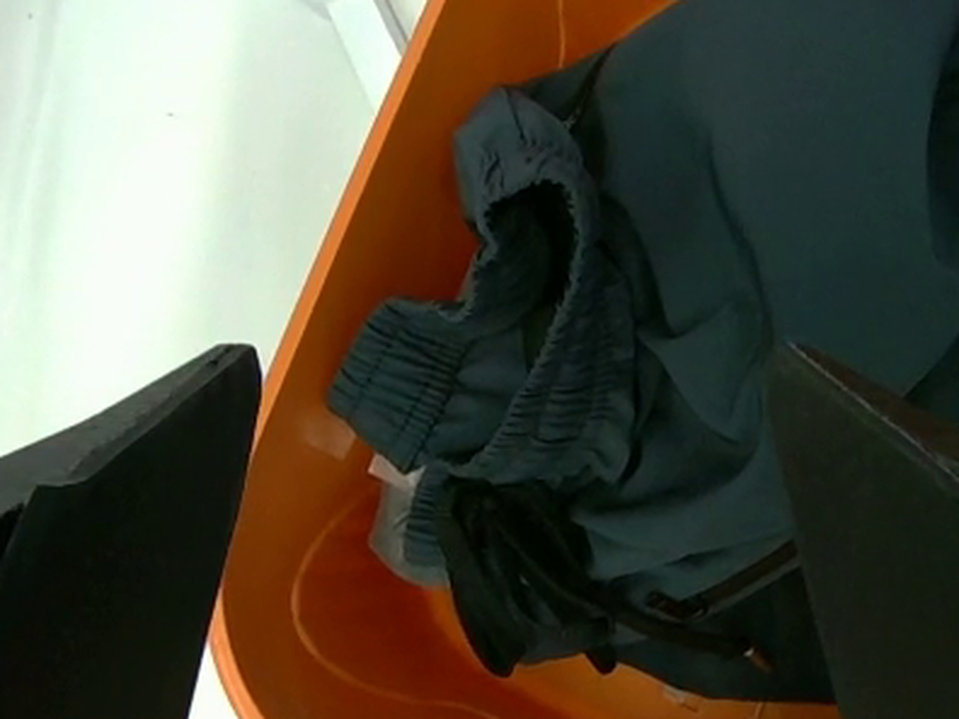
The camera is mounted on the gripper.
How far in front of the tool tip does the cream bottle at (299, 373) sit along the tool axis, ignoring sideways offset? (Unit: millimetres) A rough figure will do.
There isn't a cream bottle in this view.
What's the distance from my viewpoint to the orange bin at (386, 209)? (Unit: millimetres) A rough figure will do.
Approx. 363 mm.
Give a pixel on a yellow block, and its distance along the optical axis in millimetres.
I'd need a view that shows the yellow block, and this one doesn't.
